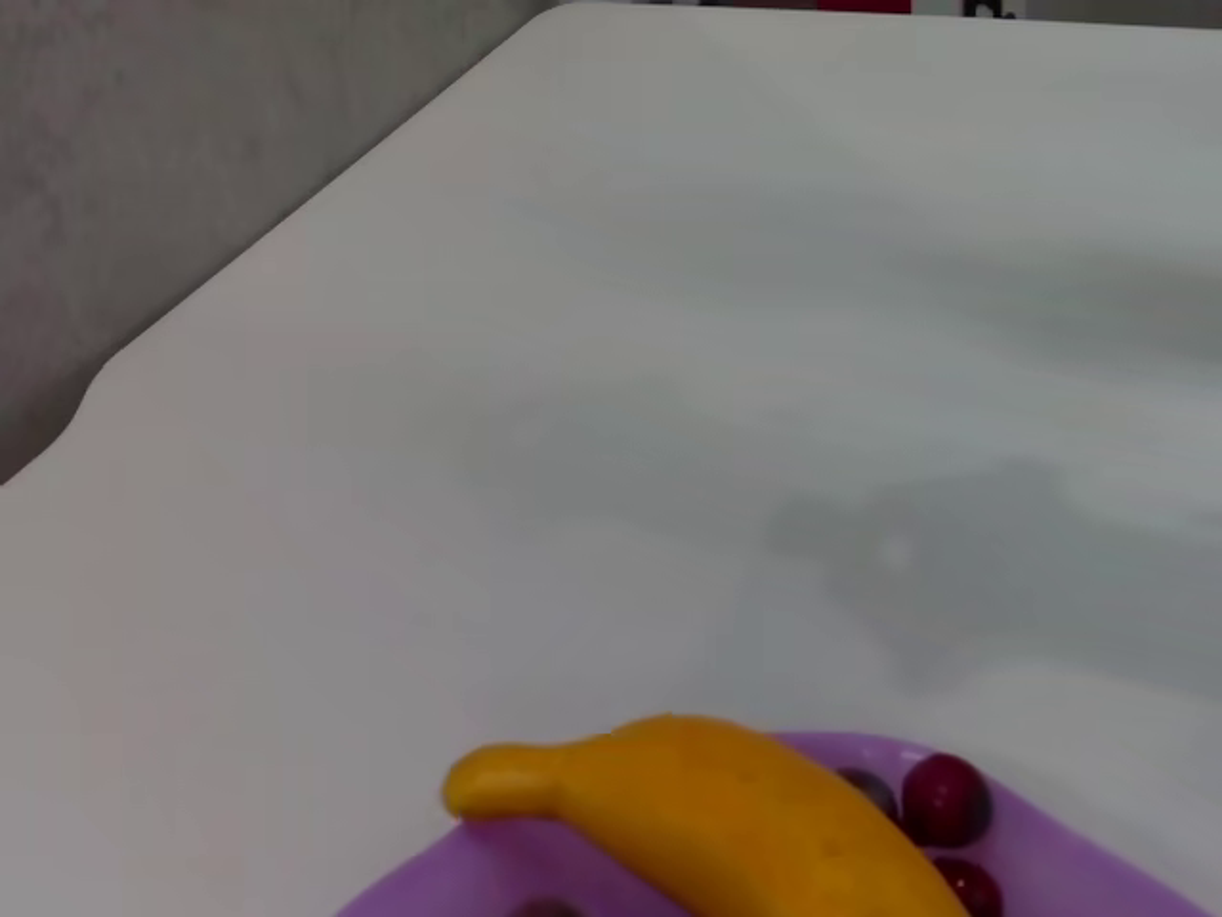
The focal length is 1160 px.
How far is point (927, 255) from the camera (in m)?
0.492
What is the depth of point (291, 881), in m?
0.342
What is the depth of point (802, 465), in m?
0.422
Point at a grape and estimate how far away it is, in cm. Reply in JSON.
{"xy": [948, 803], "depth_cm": 30.7}
